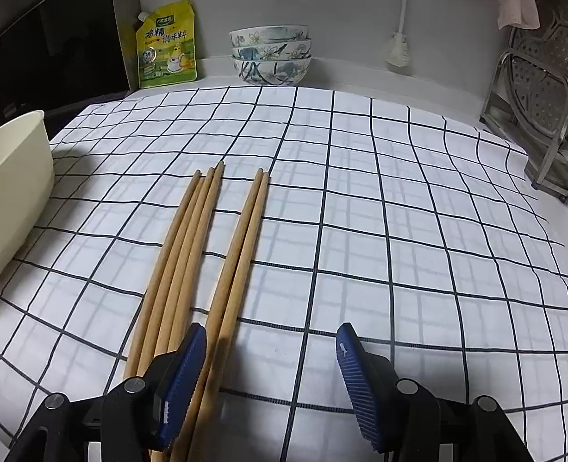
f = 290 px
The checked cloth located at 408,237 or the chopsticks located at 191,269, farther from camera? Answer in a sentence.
The checked cloth is the more distant one.
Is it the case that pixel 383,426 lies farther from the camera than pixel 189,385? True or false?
false
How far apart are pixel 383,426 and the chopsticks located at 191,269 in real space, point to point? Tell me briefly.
Straight line: 5.2 inches.
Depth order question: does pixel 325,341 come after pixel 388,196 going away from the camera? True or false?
false
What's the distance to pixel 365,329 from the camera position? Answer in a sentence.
That's 5.5 inches.
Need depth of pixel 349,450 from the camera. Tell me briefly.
Estimated at 3.8 inches.
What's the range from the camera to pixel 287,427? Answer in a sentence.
The camera is 4.1 inches from pixel 287,427.
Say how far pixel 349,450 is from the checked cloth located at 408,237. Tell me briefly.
Best guess: 5.7 inches.
